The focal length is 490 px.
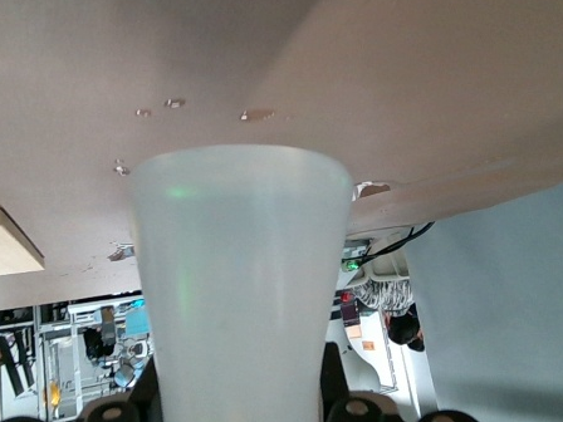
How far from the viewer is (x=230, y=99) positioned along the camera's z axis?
0.925 ft

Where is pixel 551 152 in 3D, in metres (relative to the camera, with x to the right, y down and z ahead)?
(0.328, -0.071, 0.587)

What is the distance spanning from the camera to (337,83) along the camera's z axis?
0.933 ft

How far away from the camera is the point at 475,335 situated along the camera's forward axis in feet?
6.079

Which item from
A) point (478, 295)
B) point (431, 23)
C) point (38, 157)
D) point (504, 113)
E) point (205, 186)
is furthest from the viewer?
point (478, 295)

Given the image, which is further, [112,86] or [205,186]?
[112,86]

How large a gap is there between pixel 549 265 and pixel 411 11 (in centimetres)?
154.5

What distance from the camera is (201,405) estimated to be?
0.128m

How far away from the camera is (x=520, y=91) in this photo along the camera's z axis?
1.158ft

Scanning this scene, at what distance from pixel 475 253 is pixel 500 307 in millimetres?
208

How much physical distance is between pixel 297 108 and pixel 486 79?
12.8 centimetres

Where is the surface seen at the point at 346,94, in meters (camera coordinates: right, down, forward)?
(0.041, -0.074, 0.304)

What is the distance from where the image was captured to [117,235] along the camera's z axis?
0.656 m

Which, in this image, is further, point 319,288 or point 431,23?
point 431,23

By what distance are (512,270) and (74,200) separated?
5.154 ft

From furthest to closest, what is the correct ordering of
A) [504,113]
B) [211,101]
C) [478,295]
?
[478,295] → [504,113] → [211,101]

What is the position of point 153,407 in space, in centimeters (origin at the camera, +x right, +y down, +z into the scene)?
(-3.3, 5.0, 12.6)

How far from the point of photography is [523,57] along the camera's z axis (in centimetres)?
29.1

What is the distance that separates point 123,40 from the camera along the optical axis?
0.203 m

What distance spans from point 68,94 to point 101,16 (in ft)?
0.231

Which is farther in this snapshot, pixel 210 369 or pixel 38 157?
pixel 38 157

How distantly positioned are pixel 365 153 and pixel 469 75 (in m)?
0.157

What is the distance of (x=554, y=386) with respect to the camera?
1.566 m
